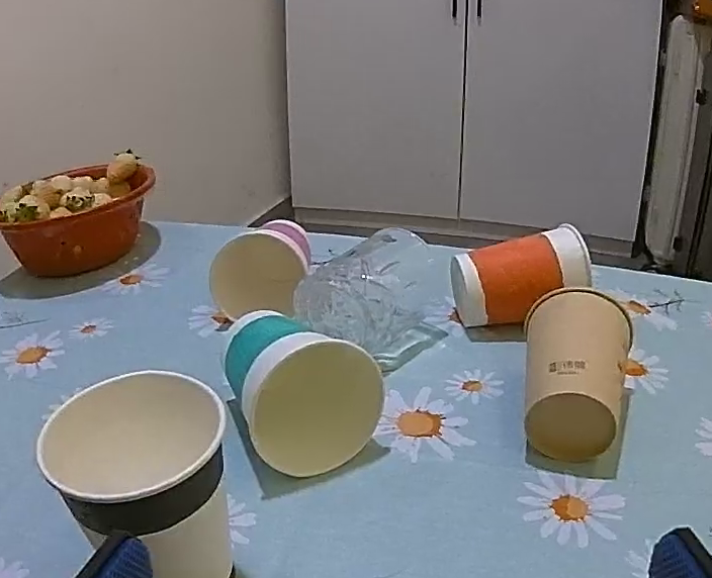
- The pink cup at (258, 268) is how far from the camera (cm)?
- 45.2 centimetres.
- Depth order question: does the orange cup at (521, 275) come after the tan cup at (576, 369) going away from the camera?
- Yes.
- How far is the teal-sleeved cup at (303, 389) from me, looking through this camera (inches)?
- 12.0 inches.
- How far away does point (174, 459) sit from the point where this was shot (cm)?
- 22.9 centimetres.
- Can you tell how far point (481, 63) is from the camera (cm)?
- 156.1 centimetres.
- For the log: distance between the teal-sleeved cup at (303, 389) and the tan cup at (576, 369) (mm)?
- 143 millimetres.
